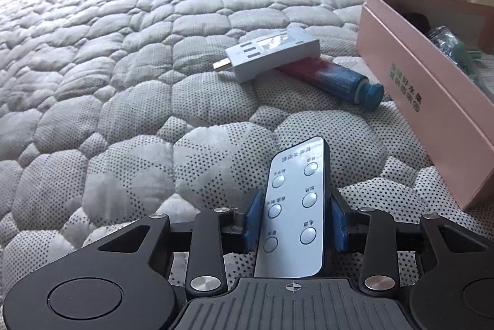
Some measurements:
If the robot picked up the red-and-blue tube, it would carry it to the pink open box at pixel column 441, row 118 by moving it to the right in the frame.
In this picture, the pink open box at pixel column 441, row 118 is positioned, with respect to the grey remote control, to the right.
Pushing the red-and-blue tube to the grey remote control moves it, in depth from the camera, closer
